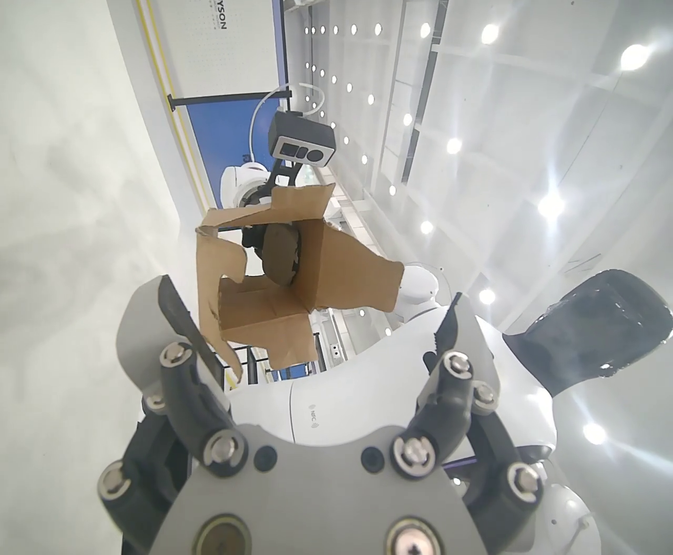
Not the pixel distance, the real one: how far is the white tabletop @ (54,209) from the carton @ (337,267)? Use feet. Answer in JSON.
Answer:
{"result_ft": 1}
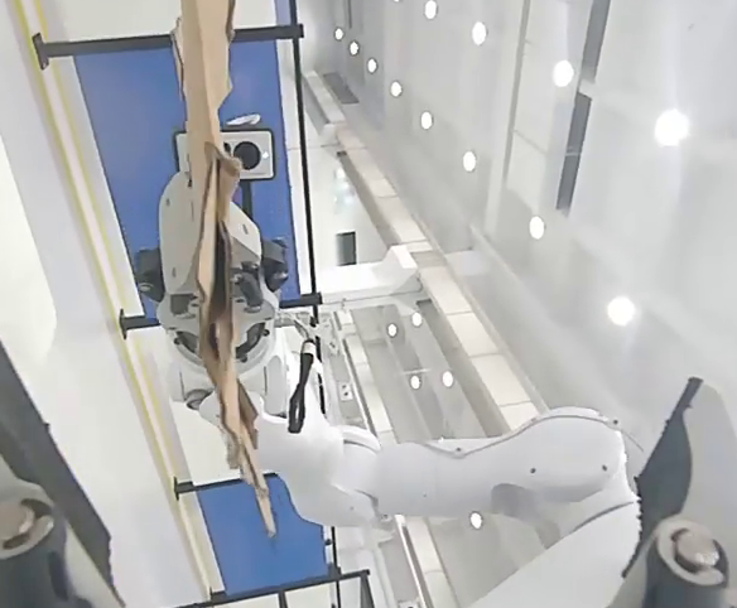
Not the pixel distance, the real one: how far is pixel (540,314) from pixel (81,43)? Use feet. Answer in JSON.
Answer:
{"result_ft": 16}
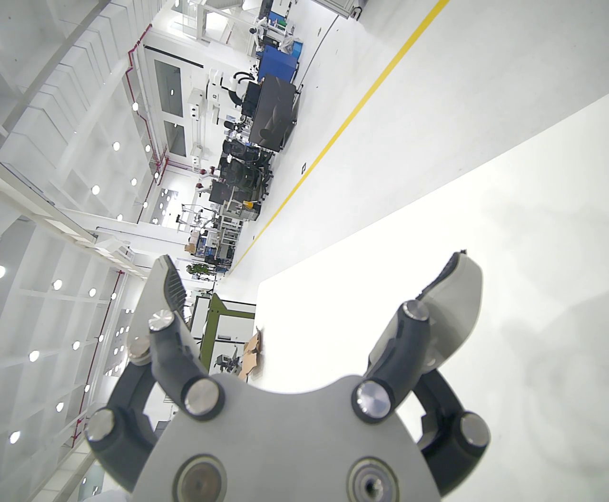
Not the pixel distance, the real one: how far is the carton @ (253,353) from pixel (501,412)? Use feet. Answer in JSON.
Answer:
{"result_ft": 2}
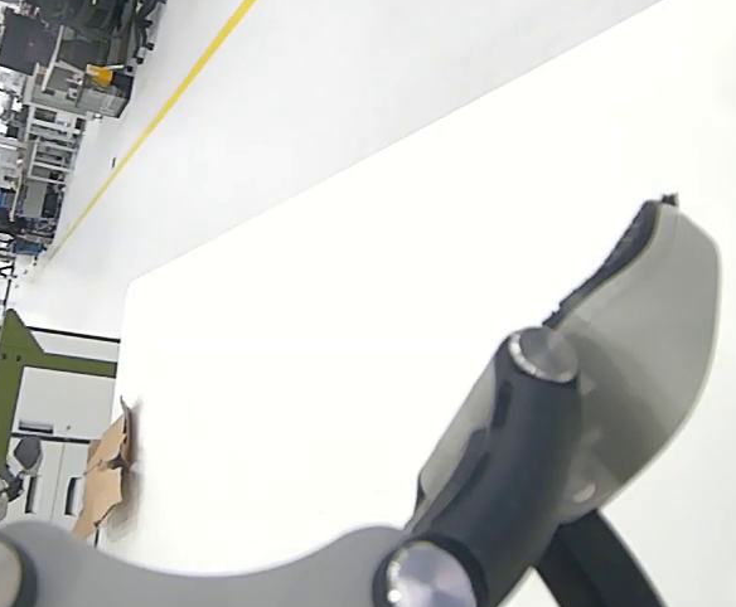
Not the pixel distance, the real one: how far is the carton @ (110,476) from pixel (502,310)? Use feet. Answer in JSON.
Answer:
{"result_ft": 2}
